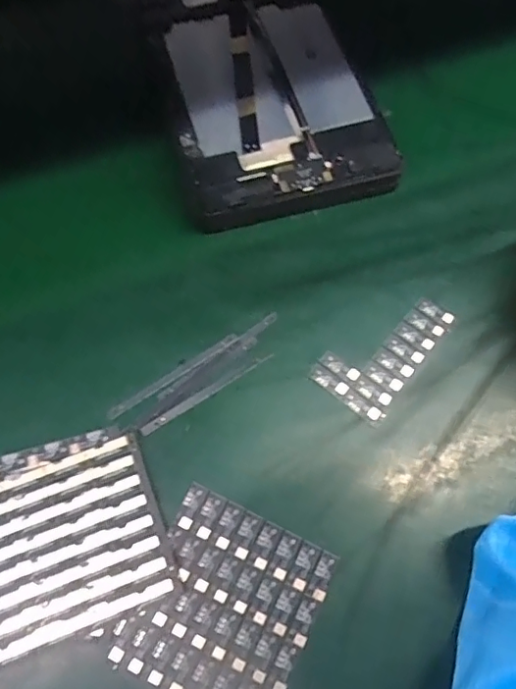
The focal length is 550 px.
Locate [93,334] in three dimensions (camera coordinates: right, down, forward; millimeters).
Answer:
(-108, -7, 365)

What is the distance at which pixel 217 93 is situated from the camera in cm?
41.8

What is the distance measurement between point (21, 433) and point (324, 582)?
20.5 cm

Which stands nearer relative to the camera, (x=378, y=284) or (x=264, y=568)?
(x=264, y=568)

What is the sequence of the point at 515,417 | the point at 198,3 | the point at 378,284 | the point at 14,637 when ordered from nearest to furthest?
the point at 14,637, the point at 515,417, the point at 378,284, the point at 198,3

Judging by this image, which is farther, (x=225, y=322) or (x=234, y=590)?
(x=225, y=322)

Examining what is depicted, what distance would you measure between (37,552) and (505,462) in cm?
27.9

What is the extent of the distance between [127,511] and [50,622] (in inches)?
2.68

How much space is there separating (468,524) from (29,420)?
275 mm

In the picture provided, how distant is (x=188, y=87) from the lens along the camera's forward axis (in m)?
0.424

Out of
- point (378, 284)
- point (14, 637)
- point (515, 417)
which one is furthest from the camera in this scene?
point (378, 284)

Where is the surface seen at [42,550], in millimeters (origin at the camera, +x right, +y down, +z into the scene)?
(-121, 116, 312)

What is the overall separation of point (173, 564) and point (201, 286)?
0.581 feet

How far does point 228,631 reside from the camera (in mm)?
301

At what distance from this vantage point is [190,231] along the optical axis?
39.1 cm

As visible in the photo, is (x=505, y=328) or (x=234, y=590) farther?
(x=505, y=328)

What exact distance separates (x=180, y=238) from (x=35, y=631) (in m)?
0.255

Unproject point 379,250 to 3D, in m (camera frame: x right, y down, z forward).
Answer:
(0.084, -0.065, 0.387)

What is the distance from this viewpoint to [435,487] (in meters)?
0.335

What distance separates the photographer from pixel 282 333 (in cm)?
36.2

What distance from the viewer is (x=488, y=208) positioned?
1.306ft

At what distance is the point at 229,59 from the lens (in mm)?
432

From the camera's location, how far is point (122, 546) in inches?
12.29
